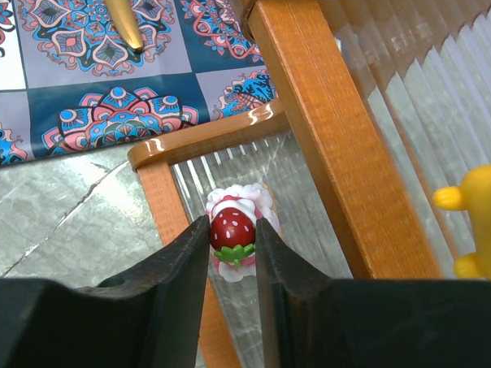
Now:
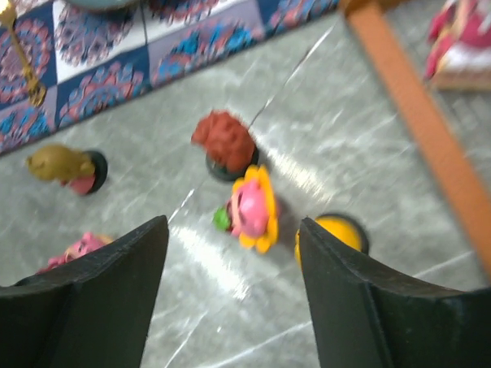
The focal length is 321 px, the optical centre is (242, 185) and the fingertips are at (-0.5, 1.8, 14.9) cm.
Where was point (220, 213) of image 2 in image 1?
out of view
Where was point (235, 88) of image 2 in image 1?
out of view
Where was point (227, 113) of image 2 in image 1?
out of view
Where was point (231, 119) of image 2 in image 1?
out of view
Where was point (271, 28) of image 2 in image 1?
[46, 148]
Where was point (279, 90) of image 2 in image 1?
[48, 235]
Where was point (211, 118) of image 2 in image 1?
out of view
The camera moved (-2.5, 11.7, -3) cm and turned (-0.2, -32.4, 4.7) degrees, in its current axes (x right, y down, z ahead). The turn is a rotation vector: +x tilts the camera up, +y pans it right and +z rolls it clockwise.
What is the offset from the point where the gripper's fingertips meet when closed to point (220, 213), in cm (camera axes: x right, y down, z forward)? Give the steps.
Match in image 1: out of view, so can't triangulate
Depth ≈ 23.5 cm
Right of the camera = (x - centre x) * depth / focal length = (220 - 242) * 23.5 / 321 = -1.6 cm
Down from the camera = (y - centre y) * depth / focal length = (213 - 185) * 23.5 / 321 = 2.0 cm
Offset = (right, down, depth) - fingertips = (-1.6, 2.0, 23.5) - (-0.5, 1.8, 14.9) = (-1.1, 0.2, 8.6) cm
Between the fingers? no
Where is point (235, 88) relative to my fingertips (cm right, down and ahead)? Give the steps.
Match in image 1: out of view, so can't triangulate
Depth ≈ 28.3 cm
Right of the camera = (x - centre x) * depth / focal length = (235 - 242) * 28.3 / 321 = -0.6 cm
Down from the camera = (y - centre y) * depth / focal length = (88 - 185) * 28.3 / 321 = -8.6 cm
Offset = (right, down, depth) - fingertips = (-0.6, -8.6, 28.3) - (-0.5, 1.8, 14.9) = (-0.1, -10.4, 13.4) cm
Between the fingers? no
